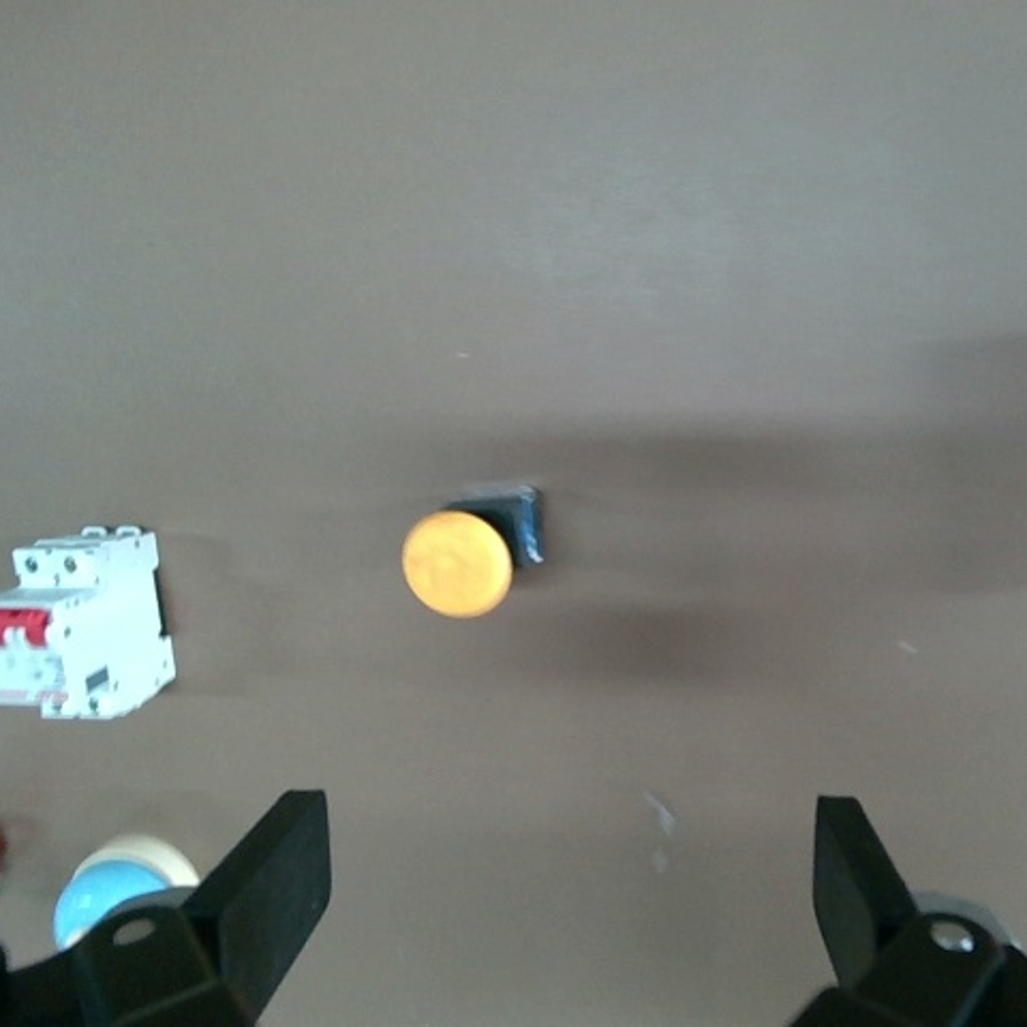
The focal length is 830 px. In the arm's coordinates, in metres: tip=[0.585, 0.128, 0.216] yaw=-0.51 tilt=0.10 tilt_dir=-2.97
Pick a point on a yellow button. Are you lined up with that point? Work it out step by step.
Yellow button: at (454, 557)
Where the gripper would land: (643, 564)
Offset right in the picture ≈ -0.063 m
Offset up in the picture ≈ 0.021 m
Picture right, in the arm's axes = (cos(yaw), sin(yaw)) = (cos(-0.51), sin(-0.51)) = (0.873, -0.488)
Picture up, in the arm's axes = (-sin(yaw), cos(yaw)) = (0.488, 0.873)
Move = offset right × picture right + offset up × picture up = -0.063 × (0.873, -0.488) + 0.021 × (0.488, 0.873) = (-0.045, 0.049) m
Target = tip + move = (0.585, 0.128) + (-0.045, 0.049) = (0.540, 0.177) m
Length of the move = √((-0.045)² + 0.049²) = 0.067 m
Lined up (within 0.02 m)? 0.067 ≥ 0.02, so no
